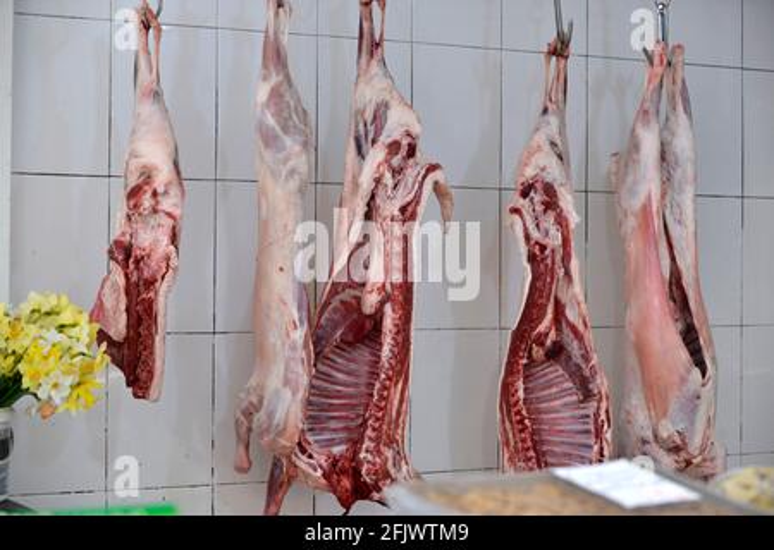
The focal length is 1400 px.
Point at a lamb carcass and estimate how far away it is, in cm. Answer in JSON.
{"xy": [666, 284], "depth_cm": 329.9}
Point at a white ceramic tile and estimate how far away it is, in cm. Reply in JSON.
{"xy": [61, 95], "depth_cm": 320.7}
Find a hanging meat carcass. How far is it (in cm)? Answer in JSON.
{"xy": [551, 311], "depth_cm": 322.5}
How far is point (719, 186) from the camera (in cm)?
371.5
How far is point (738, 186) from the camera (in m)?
3.739
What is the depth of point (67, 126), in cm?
321.2
